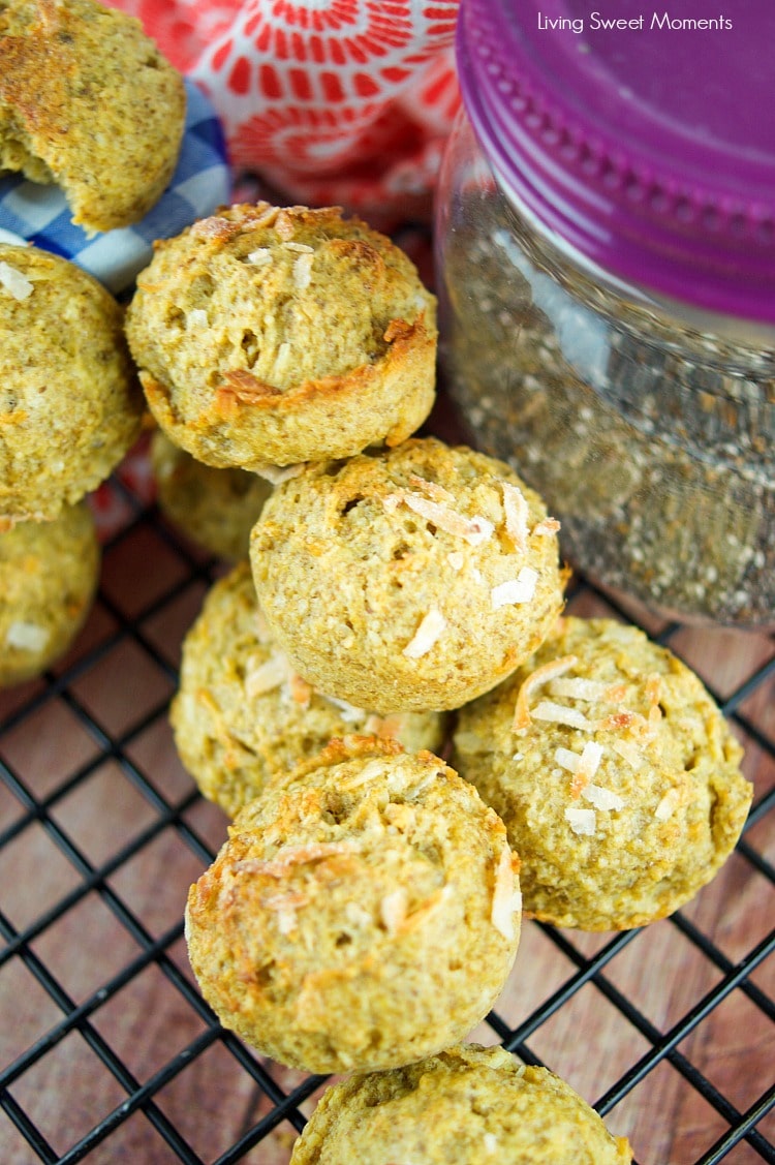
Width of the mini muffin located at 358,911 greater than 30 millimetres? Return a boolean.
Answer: True
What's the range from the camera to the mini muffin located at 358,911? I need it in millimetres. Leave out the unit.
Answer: 228
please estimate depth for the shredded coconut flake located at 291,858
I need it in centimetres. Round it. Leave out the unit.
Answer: 23
